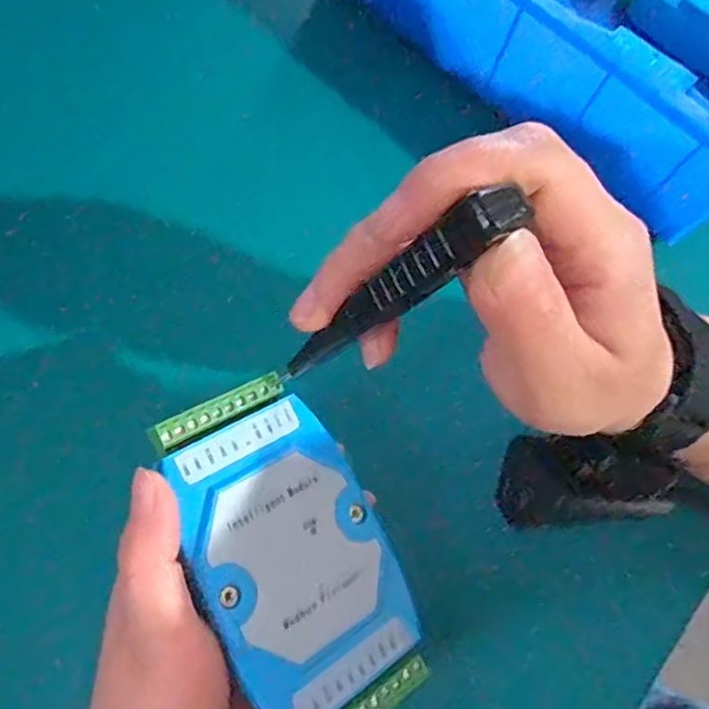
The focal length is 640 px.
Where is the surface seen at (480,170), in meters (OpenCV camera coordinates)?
(0.029, -0.043, 0.149)

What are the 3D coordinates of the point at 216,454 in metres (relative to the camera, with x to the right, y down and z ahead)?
(-0.049, 0.036, 0.223)

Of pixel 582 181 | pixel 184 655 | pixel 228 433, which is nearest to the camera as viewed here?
pixel 582 181

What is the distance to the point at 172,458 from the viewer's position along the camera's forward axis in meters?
0.215

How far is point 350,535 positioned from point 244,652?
5.3 cm

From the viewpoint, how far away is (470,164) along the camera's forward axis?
0.150 metres

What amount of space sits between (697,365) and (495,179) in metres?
0.132

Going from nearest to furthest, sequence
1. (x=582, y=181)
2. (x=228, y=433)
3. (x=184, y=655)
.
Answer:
(x=582, y=181) < (x=184, y=655) < (x=228, y=433)

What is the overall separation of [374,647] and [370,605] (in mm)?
14

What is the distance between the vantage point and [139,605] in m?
0.197

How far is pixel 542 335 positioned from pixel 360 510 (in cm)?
10.8

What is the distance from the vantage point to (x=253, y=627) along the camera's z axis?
0.211m

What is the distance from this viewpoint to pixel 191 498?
212 mm

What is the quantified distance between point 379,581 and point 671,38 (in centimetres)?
37.8

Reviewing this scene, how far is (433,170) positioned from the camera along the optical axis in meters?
0.151

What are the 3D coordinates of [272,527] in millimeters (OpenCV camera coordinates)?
(-29, 60, 223)

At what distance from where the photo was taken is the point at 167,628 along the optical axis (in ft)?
0.651

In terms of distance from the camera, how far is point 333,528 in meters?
0.233

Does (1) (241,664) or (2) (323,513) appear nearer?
(1) (241,664)

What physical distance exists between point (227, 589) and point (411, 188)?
0.466ft

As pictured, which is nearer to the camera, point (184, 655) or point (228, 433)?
point (184, 655)

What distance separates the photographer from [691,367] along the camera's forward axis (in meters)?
0.236
